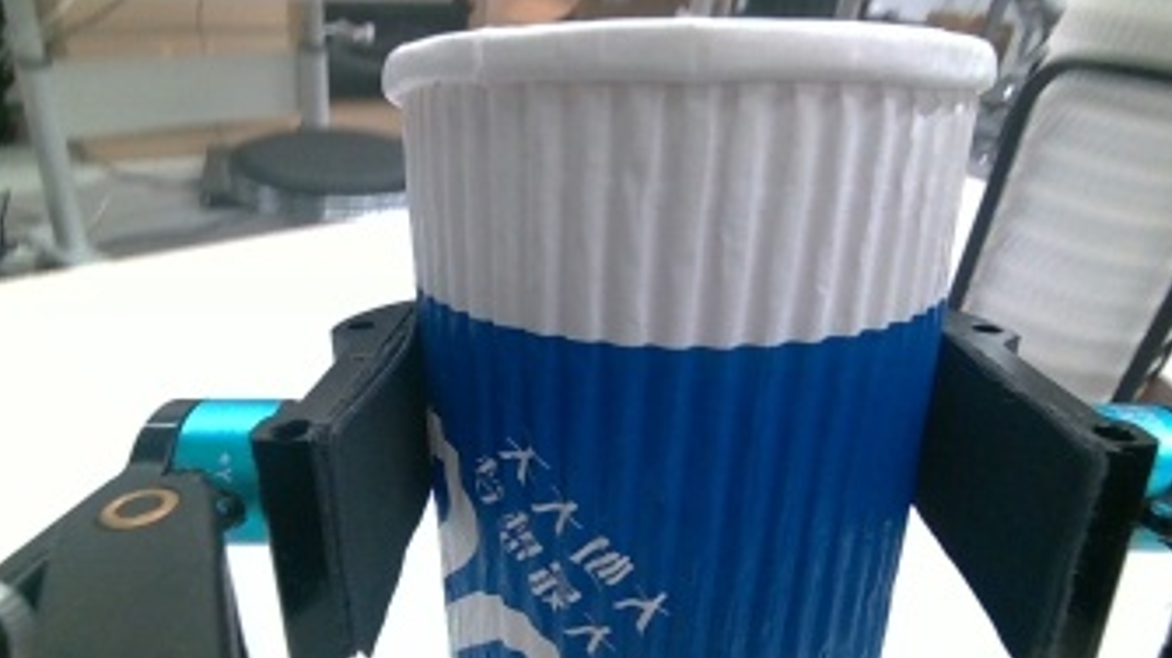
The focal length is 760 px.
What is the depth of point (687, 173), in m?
0.061
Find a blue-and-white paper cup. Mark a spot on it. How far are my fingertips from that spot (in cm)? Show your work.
Where the fingertips would meet: at (665, 391), depth: about 11.2 cm
Blue-and-white paper cup: at (683, 176), depth: about 6.1 cm
Forward = object depth - fingertip depth = 6.1 - 11.2 = -5.1 cm
Right of the fingertips: about -0.3 cm
Down from the fingertips: about -2.0 cm
Distance = sqrt(forward^2 + right^2 + down^2) = sqrt((-5.1)^2 + (-0.3)^2 + (-2.0)^2) = 5.5 cm
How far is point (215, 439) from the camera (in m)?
0.081
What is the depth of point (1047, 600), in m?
0.072
